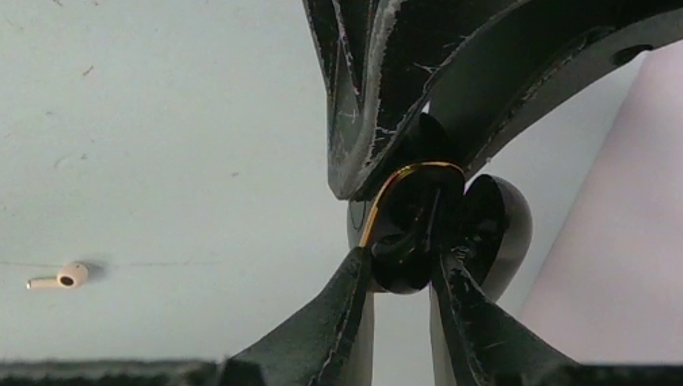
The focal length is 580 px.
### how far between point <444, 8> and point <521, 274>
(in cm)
54.1

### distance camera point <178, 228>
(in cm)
39.2

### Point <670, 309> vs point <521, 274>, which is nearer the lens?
point <670, 309>

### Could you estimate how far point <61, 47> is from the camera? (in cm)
32.1

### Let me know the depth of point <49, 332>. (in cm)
37.9

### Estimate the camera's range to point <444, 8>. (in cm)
9.0

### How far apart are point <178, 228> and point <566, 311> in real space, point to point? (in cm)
39.5

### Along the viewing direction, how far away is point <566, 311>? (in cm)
57.5

